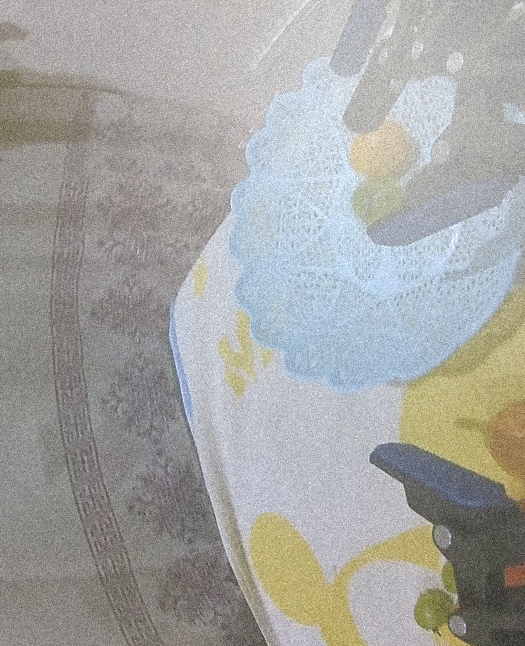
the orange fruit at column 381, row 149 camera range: 0.178 m
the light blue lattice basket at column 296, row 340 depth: 0.216 m
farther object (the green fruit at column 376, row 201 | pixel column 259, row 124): pixel column 259, row 124
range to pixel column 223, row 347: 0.349 m
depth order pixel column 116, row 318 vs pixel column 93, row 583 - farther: pixel column 116, row 318
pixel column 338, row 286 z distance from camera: 0.233 m
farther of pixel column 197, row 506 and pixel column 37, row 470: pixel column 197, row 506
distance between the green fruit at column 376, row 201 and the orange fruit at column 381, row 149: 0.037 m
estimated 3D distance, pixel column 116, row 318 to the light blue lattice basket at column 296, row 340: 0.407 m
